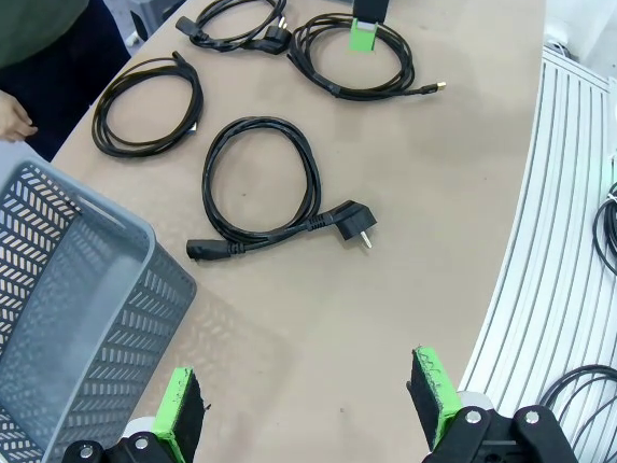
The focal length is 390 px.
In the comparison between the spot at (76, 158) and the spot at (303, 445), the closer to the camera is the spot at (303, 445).
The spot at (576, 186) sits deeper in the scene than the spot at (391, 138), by 11.8 centimeters.
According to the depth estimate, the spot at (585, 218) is 54.7 centimeters from the camera.
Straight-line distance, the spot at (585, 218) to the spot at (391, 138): 39.4 centimeters.
